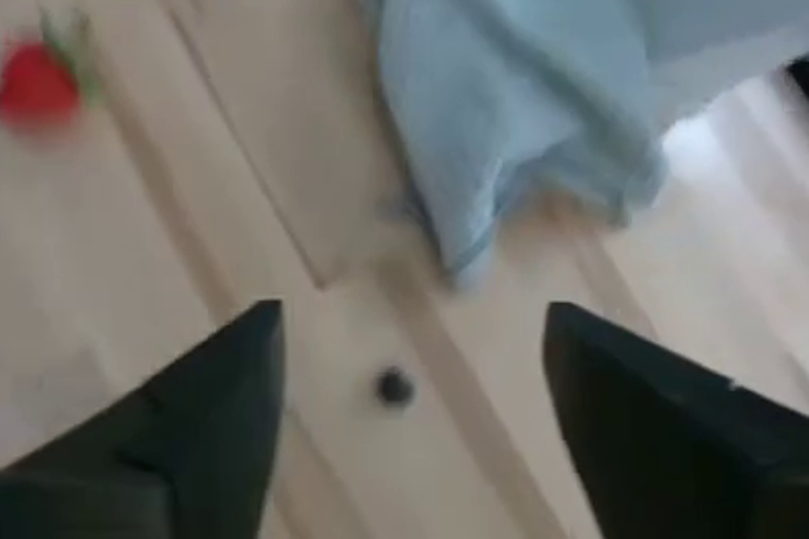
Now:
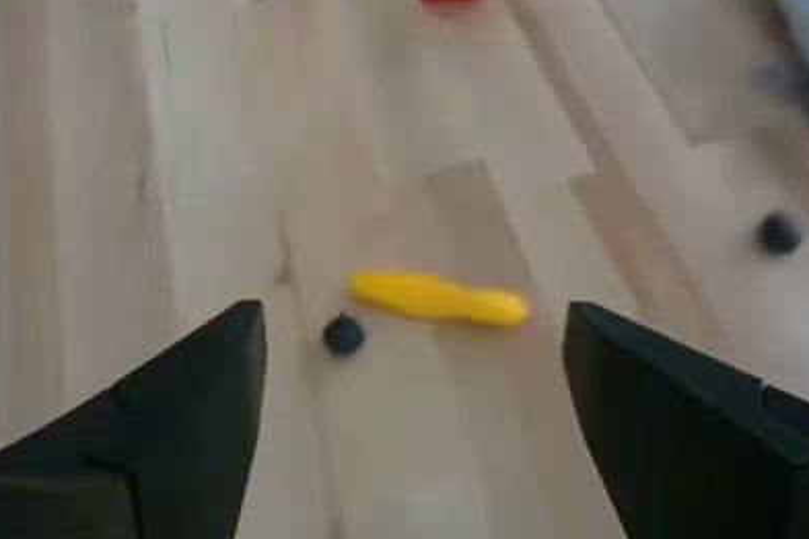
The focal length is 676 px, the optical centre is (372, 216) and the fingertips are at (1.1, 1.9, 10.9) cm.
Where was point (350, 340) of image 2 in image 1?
out of view
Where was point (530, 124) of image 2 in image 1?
[142, 281]
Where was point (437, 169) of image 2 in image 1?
[33, 362]
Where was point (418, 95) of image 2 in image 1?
out of view
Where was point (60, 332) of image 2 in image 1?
out of view
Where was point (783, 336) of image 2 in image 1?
[401, 491]
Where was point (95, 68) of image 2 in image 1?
out of view
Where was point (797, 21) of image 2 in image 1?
[411, 150]
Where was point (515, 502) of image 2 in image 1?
out of view
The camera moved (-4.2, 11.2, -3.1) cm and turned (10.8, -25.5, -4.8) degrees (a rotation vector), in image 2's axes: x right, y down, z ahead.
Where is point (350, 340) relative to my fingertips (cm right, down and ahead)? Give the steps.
In image 1: out of view, so can't triangulate
Depth by eye ≈ 23.9 cm
Right of the camera = (x - centre x) * depth / focal length = (350 - 372) * 23.9 / 676 = -0.8 cm
Down from the camera = (y - centre y) * depth / focal length = (340 - 216) * 23.9 / 676 = 4.4 cm
From the fingertips = (right, down, depth) - fingertips = (-0.8, 4.4, 23.9) - (1.1, 1.9, 10.9) = (-1.9, 2.5, 13.0) cm
Between the fingers? no
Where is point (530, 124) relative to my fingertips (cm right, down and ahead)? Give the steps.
In image 1: (142, 281)
Lens distortion: small
With the camera's turn undone = (142, 281) rotated by (-10.8, 25.5, 4.8) degrees = (440, 402)
Disparity in y = 402 - 124 = 278 px
Pixels from centre = 402 - 216 = 186 px
Depth = (focal length * move down - pixels from centre * move ahead) / disparity = (676 * 11.2 - 186 * (-3.1)) / 278 = (7571.2 - (-576.6)) / 278 = 8147.8 / 278 = 29.3 cm
Right of the camera = (x - centre x) * depth / focal length = (530 - 372) * 29.3 / 676 = 6.8 cm
Down from the camera = (y - centre y) * depth / focal length = (124 - 216) * 29.3 / 676 = -4.0 cm
From the fingertips = (right, down, depth) - fingertips = (6.8, -4.0, 29.3) - (1.1, 1.9, 10.9) = (5.7, -5.9, 18.4) cm
Between the fingers? no
